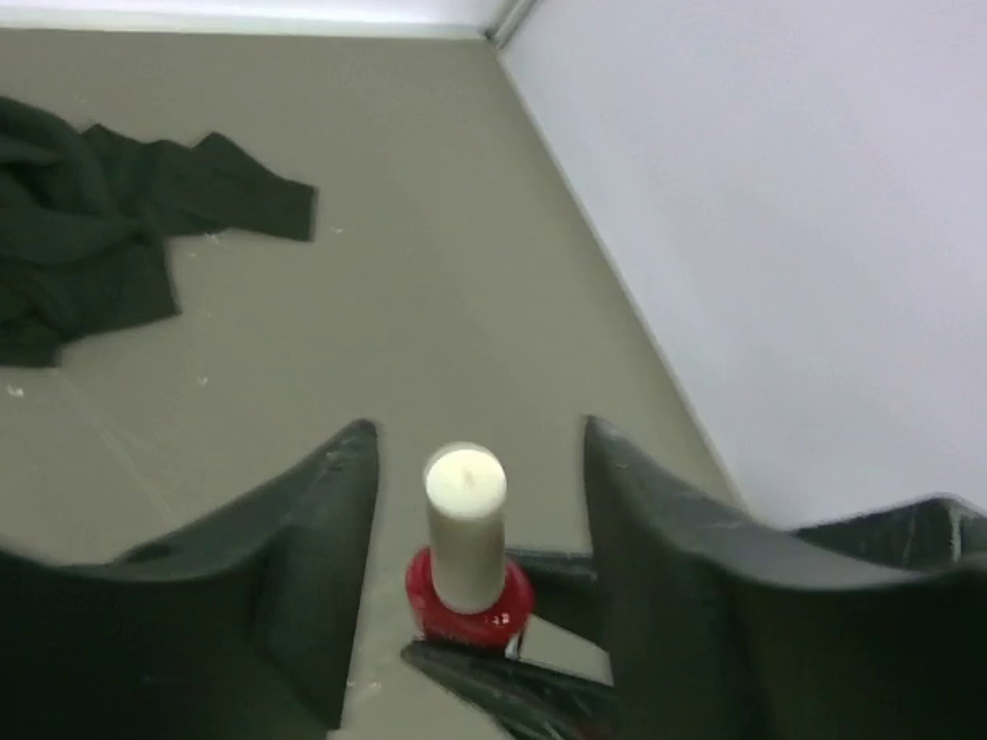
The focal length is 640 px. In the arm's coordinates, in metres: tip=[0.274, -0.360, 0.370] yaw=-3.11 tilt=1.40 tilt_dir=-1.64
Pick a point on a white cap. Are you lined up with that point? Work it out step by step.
White cap: at (463, 471)
Going straight down, the gripper lands at: (220, 601)
Offset right in the picture ≈ -0.017 m, after correcting for the viewing angle (in raw pixels, the point is right of the landing spot)
Offset up in the picture ≈ -0.018 m, after correcting for the viewing angle (in raw pixels, the point is above the landing spot)
Picture right, in the arm's axes = (cos(yaw), sin(yaw)) = (cos(-3.11), sin(-3.11)) = (-1.000, -0.032)
Picture up, in the arm's axes = (-sin(yaw), cos(yaw)) = (0.032, -1.000)
Move = offset right * picture right + offset up * picture up = -0.017 * (-1.000, -0.032) + (-0.018) * (0.032, -1.000) = (0.016, 0.019) m
Goal = tip + move = (0.274, -0.360) + (0.016, 0.019) = (0.290, -0.341) m
Length of the move = sqrt(0.016^2 + 0.019^2) = 0.025 m
Lined up (within 0.02 m)? 0.025 >= 0.02, so no
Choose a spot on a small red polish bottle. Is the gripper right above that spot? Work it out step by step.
Small red polish bottle: at (471, 597)
Going straight down, the gripper lands at: (220, 601)
Offset right in the picture ≈ 0.001 m
Offset up in the picture ≈ -0.036 m
Picture right, in the arm's axes = (cos(yaw), sin(yaw)) = (cos(-3.11), sin(-3.11)) = (-1.000, -0.032)
Picture up, in the arm's axes = (-sin(yaw), cos(yaw)) = (0.032, -1.000)
Move = offset right * picture right + offset up * picture up = 0.001 * (-1.000, -0.032) + (-0.036) * (0.032, -1.000) = (-0.002, 0.036) m
Goal = tip + move = (0.274, -0.360) + (-0.002, 0.036) = (0.272, -0.324) m
Length of the move = sqrt((-0.002)^2 + 0.036^2) = 0.036 m
Lined up (within 0.02 m)? 0.036 >= 0.02, so no
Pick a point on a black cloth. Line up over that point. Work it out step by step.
Black cloth: at (62, 214)
Going straight down, the gripper lands at: (220, 601)
Offset right in the picture ≈ -0.152 m
Offset up in the picture ≈ 0.219 m
Picture right, in the arm's axes = (cos(yaw), sin(yaw)) = (cos(-3.11), sin(-3.11)) = (-1.000, -0.032)
Picture up, in the arm's axes = (-sin(yaw), cos(yaw)) = (0.032, -1.000)
Move = offset right * picture right + offset up * picture up = -0.152 * (-1.000, -0.032) + 0.219 * (0.032, -1.000) = (0.159, -0.214) m
Goal = tip + move = (0.274, -0.360) + (0.159, -0.214) = (0.433, -0.574) m
Length of the move = sqrt(0.159^2 + (-0.214)^2) = 0.267 m
Lined up before the move (within 0.02 m)? 0.267 >= 0.02, so no
